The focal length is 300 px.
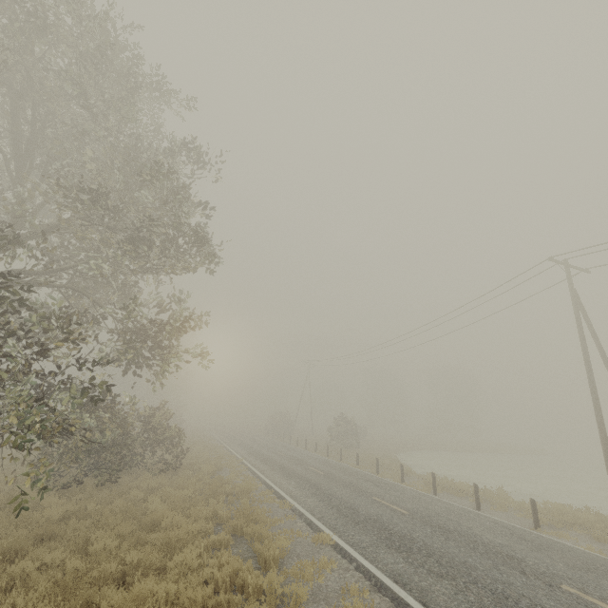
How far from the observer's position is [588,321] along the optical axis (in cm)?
1552

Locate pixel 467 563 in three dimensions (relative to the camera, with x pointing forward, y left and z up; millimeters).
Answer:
(7613, -4104, -6507)

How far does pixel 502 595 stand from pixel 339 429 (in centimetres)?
2746

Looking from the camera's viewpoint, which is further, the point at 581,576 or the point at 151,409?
the point at 151,409

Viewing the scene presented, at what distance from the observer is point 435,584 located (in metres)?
6.66

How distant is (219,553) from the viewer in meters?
7.57

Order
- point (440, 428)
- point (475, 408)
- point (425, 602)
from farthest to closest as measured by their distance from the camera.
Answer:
point (440, 428) > point (475, 408) > point (425, 602)

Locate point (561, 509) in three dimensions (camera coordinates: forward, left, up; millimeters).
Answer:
(12500, -10605, -8457)

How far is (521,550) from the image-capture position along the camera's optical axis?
8.62 metres

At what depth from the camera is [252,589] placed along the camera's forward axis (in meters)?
6.12

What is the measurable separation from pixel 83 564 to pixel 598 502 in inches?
1025

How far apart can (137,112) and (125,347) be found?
26.4 feet

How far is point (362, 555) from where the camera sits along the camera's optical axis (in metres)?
7.98

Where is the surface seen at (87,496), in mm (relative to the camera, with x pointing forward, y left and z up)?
(11234, 7987, -7109)

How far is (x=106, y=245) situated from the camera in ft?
35.0

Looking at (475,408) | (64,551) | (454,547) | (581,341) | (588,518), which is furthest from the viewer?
(475,408)

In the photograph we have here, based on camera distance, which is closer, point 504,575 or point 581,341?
point 504,575

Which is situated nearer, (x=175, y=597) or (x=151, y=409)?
(x=175, y=597)

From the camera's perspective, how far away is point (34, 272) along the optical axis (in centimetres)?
1116

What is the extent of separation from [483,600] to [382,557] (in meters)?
2.42

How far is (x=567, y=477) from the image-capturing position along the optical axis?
1079 inches

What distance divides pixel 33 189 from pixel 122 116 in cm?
521
